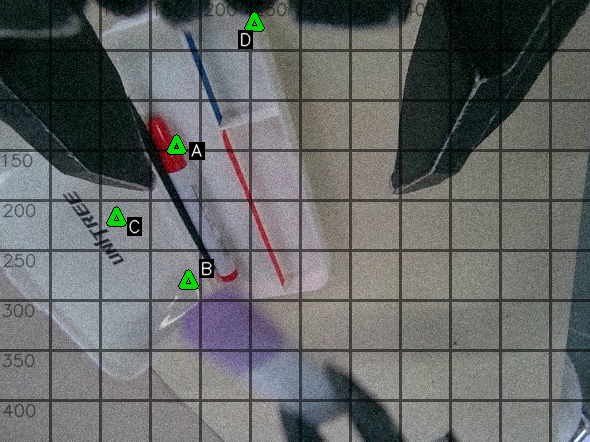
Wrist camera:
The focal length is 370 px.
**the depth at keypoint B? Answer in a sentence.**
It's roughly 26.2 cm from the lens.

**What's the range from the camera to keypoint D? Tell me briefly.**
Looks like 19.1 cm.

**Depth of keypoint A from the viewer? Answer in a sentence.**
The depth is 22.7 cm.

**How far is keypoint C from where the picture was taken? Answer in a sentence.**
Keypoint C sits about 21.8 cm away.

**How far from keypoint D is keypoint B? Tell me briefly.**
Looks like 17.3 cm.

